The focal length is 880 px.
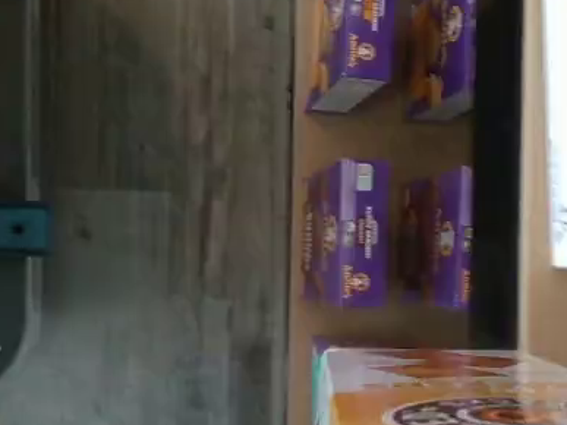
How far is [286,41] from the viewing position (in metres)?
1.108

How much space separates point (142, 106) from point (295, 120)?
0.187 meters

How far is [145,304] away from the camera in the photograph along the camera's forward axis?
1.061 meters

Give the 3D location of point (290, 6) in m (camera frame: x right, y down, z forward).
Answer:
(0.010, -0.256, 1.114)

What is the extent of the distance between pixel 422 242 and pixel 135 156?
362mm

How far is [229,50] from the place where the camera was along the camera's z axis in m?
1.097

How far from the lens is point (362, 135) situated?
103.4 centimetres

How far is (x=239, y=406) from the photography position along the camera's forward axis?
42.07 inches

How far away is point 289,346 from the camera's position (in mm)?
1021

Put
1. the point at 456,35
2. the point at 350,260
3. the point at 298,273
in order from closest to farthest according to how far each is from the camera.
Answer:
1. the point at 350,260
2. the point at 456,35
3. the point at 298,273

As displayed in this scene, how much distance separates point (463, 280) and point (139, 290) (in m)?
0.413

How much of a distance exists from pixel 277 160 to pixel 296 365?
25.6 cm

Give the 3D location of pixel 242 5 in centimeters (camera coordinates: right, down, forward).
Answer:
(-5.0, -25.4, 110.3)

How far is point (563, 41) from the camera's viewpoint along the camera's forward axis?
0.351 metres

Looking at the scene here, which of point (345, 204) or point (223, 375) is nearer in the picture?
point (345, 204)

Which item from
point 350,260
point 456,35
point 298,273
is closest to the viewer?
point 350,260

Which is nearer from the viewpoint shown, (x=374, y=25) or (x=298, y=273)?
(x=374, y=25)

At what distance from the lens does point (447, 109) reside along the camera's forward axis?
0.952m

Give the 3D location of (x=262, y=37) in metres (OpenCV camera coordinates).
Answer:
(-0.025, -0.216, 1.105)

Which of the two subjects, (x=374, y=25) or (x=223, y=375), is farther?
(x=223, y=375)

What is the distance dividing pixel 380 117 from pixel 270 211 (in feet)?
0.587

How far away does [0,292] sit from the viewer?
715 millimetres

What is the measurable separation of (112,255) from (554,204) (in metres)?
0.766
